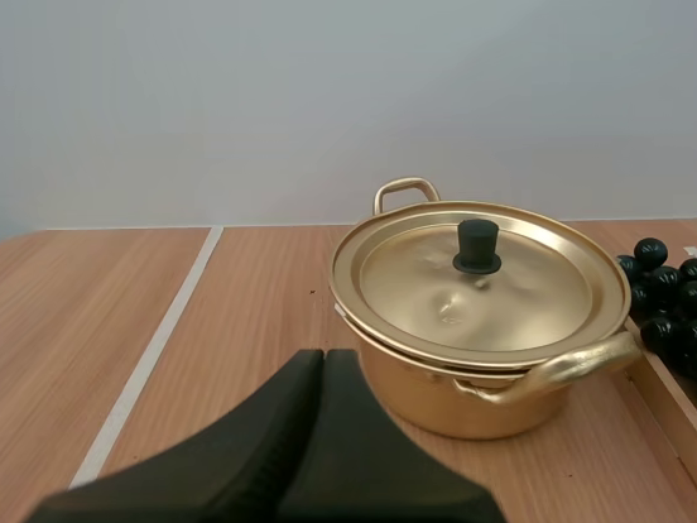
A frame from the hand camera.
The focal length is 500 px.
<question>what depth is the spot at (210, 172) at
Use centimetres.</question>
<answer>Around 47.9 centimetres.</answer>
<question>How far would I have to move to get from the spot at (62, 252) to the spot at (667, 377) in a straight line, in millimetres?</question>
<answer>Looks like 503 millimetres.</answer>
